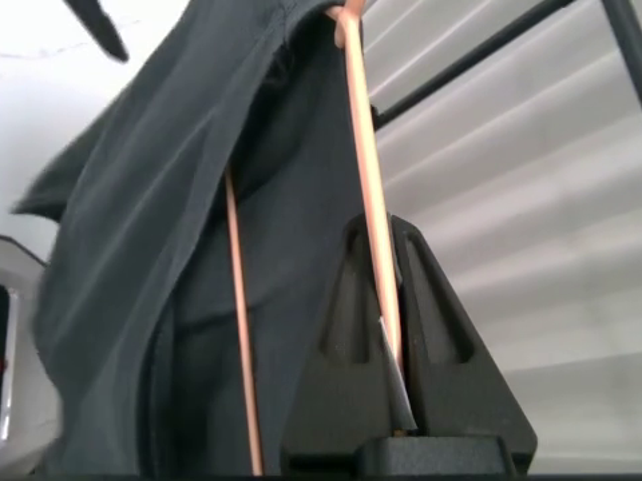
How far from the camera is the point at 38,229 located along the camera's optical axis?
1.033 m

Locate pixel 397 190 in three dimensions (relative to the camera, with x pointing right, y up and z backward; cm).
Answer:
(25.6, 16.6, -143.3)

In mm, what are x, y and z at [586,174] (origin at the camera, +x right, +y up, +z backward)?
(628, 157, -987)

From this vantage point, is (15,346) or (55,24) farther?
(55,24)

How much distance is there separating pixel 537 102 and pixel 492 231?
35.8cm

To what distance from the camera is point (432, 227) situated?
134.1cm

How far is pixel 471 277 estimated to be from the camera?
1.214 metres

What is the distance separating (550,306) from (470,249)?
27.8cm

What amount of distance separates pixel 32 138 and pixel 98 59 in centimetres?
31.9

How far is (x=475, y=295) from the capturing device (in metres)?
1.189

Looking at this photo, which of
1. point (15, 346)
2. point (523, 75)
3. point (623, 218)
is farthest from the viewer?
point (523, 75)

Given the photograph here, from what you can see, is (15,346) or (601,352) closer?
(15,346)

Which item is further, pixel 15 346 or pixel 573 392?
pixel 573 392

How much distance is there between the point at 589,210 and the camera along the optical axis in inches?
38.49

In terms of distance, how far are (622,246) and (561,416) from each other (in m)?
0.419

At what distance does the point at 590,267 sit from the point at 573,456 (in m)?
0.433

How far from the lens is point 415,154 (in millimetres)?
1424

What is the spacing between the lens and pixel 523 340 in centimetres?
107.2

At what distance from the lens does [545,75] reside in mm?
1088

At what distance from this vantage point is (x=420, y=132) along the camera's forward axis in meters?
1.405

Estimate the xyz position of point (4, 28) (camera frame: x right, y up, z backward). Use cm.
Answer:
(-80.2, 53.9, -112.3)

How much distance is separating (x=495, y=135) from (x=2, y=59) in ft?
4.240

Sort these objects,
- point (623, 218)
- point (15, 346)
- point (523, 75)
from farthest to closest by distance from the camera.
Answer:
point (523, 75), point (623, 218), point (15, 346)
